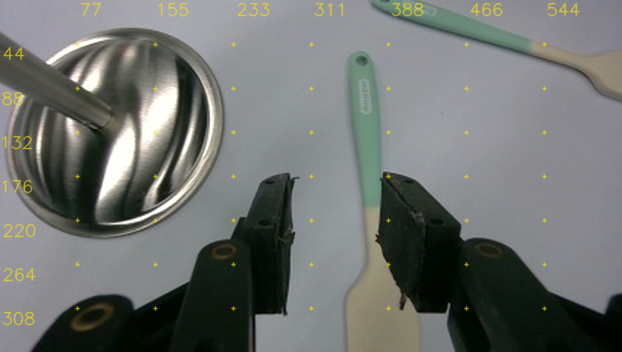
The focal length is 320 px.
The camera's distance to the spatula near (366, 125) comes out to 201 millimeters.
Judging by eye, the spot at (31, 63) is 142 millimeters from the camera.
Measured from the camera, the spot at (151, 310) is 63 millimeters away.
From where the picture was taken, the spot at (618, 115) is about 199 millimeters away.
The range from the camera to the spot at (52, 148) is 203 millimeters.
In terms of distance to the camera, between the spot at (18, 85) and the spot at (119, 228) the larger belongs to the spot at (119, 228).
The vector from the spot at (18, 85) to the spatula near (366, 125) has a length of 176 millimeters.
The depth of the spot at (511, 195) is 192 millimeters.
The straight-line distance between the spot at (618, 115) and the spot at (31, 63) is 324 millimeters.
